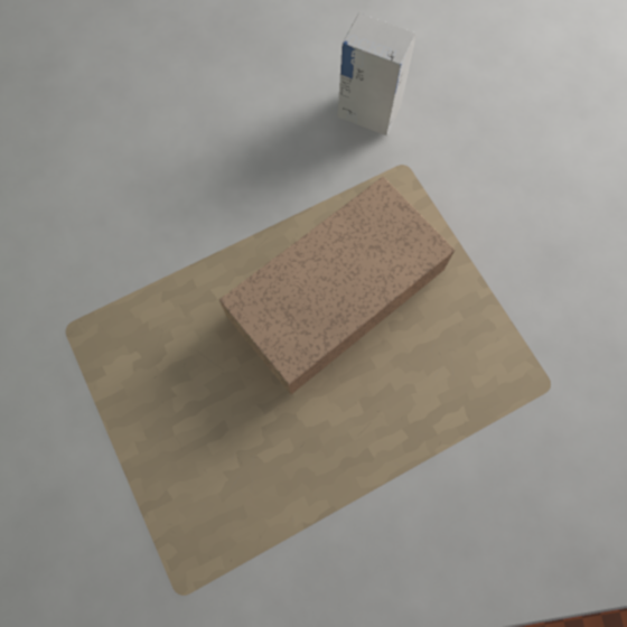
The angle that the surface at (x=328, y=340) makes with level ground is 1 deg.
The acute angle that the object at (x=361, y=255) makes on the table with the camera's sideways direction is 40 deg.
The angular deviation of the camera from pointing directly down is 18 deg.
